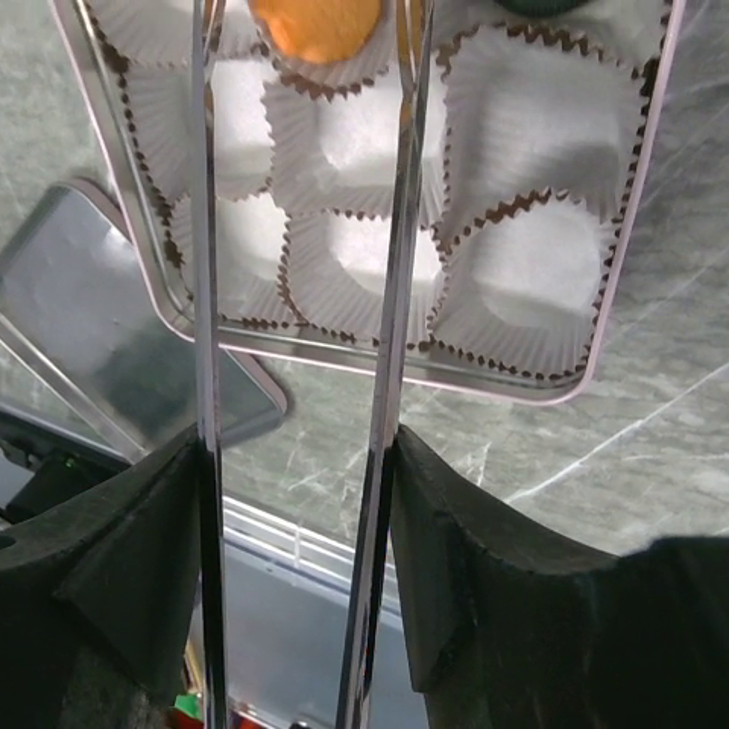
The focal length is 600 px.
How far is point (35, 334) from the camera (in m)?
0.429
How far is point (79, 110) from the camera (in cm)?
28.6
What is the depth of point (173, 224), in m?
0.262
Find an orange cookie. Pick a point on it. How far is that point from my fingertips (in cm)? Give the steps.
Where the fingertips would meet: pixel (298, 435), depth ≈ 14.9 cm
Orange cookie: pixel (316, 31), depth ≈ 19.0 cm
Ahead = object depth − fingertip depth = 19.0 − 14.9 = 4.1 cm
Right of the fingertips ≈ 0.4 cm
Down from the fingertips ≈ -12.4 cm
Distance = √(ahead² + right² + down²) = √(4.1² + 0.4² + (-12.4)²) = 13.1 cm
